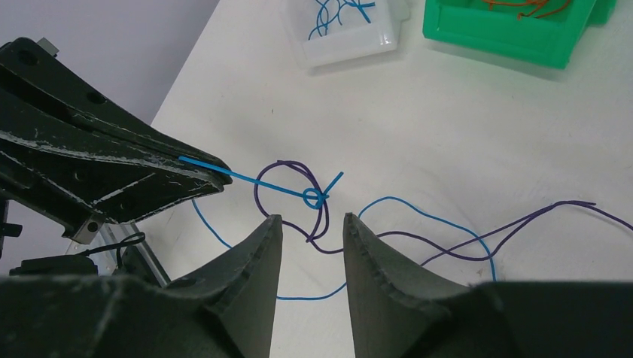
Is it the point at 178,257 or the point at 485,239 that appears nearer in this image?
the point at 485,239

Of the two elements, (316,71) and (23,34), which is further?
(23,34)

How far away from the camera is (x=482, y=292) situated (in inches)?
1.27

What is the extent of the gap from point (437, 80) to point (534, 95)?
0.083 m

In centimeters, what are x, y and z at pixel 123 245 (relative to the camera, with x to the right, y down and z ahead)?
(-29.2, 10.1, 48.6)

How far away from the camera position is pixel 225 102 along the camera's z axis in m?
0.495

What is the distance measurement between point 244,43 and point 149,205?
0.394m

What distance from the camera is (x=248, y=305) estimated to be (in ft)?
0.236

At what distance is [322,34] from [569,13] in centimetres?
24.7

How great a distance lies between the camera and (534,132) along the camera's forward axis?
25.2cm

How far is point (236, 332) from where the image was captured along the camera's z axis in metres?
0.061

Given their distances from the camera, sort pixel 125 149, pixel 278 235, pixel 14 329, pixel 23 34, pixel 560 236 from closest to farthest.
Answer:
pixel 14 329, pixel 278 235, pixel 125 149, pixel 560 236, pixel 23 34

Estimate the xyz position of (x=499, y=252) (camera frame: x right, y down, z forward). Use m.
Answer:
(0.137, 0.055, 0.241)

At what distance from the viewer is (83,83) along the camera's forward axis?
0.172 m

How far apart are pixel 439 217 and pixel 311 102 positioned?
0.205 metres

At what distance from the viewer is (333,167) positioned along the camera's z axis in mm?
348

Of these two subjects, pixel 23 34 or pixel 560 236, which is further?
pixel 23 34

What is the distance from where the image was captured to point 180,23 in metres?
0.619

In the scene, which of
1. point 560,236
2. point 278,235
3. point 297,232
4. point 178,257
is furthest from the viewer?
point 178,257

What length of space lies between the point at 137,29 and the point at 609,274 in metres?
0.709

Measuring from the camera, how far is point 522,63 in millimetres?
272

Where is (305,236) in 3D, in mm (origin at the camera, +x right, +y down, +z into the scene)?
(-11, 60, 339)
